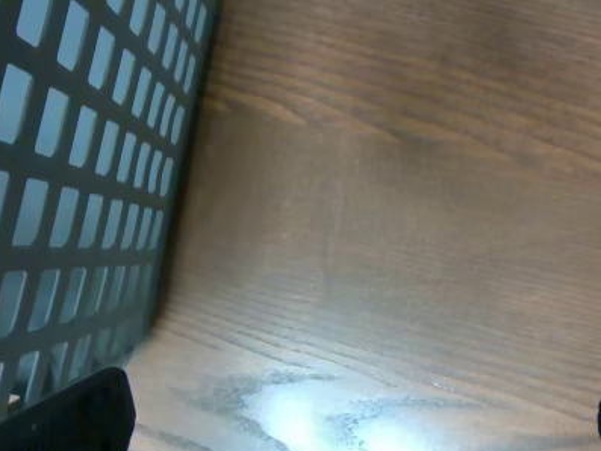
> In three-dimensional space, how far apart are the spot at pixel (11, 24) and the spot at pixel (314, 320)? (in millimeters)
265 mm
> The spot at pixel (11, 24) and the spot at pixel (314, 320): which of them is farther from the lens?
the spot at pixel (314, 320)
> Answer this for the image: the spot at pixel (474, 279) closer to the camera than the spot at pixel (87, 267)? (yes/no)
no
